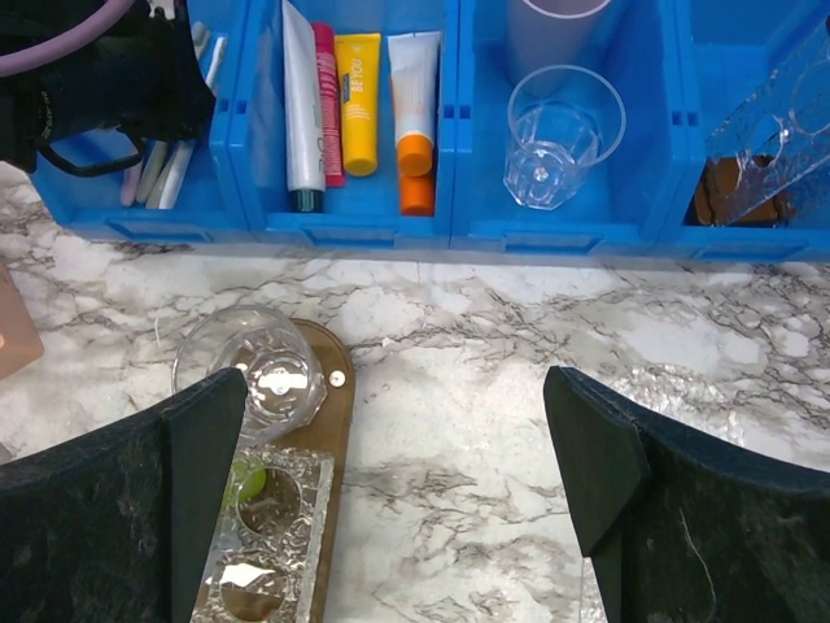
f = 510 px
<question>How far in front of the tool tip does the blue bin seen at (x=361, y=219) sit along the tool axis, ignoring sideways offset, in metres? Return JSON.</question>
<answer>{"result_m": 0.219}</answer>
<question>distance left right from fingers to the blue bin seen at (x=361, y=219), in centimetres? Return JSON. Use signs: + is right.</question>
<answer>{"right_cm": -3.2}</answer>
